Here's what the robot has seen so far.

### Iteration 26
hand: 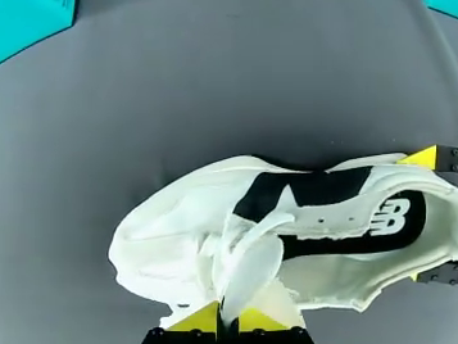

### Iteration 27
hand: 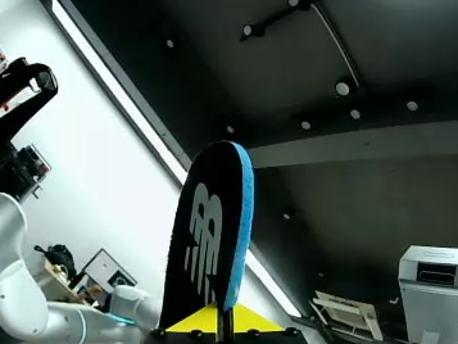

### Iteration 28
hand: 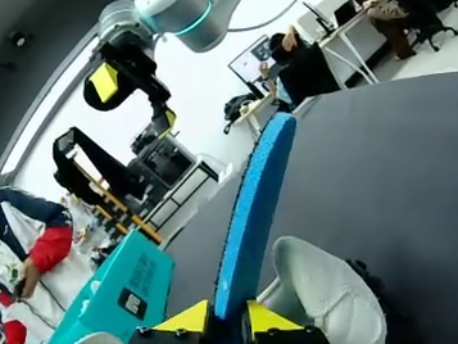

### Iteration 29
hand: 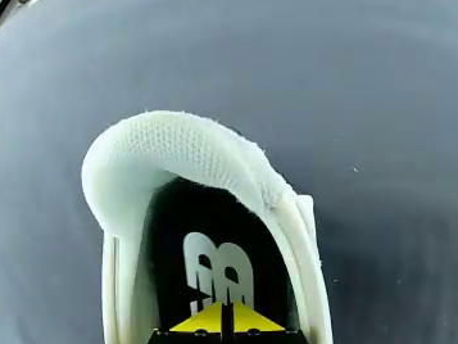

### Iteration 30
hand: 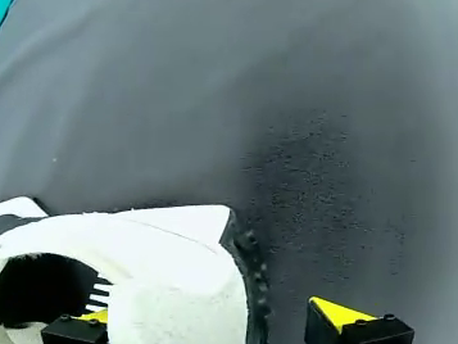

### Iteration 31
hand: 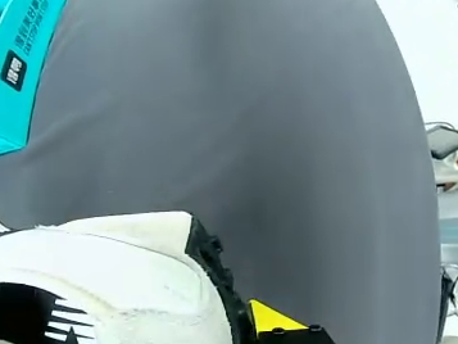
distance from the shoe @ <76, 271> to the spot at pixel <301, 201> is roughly 12.0 in
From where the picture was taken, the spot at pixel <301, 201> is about 13.3 in away.
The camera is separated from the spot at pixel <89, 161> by 13.6 in.
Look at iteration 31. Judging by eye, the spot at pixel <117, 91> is 14.4 in from the camera.
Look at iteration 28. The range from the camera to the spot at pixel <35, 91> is 96.3 in.
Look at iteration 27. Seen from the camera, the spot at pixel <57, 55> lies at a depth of 101.1 in.
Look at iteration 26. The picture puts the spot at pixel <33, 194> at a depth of 9.6 in.
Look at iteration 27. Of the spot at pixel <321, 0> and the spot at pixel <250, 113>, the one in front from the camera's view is the spot at pixel <321, 0>.
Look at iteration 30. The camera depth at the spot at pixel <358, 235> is 5.5 in.
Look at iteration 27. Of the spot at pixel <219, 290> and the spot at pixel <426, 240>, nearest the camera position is the spot at pixel <219, 290>.
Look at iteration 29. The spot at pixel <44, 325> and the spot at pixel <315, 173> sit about 9.8 in from each other.
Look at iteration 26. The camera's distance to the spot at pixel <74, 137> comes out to 9.3 in.
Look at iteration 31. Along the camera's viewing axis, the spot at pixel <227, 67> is 14.8 in out.
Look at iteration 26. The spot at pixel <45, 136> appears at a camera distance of 9.3 in.
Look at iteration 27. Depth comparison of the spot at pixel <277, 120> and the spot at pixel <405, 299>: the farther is the spot at pixel <277, 120>.
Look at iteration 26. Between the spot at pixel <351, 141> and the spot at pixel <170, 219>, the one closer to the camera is the spot at pixel <170, 219>.
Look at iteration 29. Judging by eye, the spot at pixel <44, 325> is 6.5 in from the camera.
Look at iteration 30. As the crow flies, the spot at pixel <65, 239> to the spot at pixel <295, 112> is 5.3 in.
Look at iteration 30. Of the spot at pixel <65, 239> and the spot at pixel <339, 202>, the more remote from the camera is the spot at pixel <339, 202>.
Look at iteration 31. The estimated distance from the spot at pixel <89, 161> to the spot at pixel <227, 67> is 9.4 in.
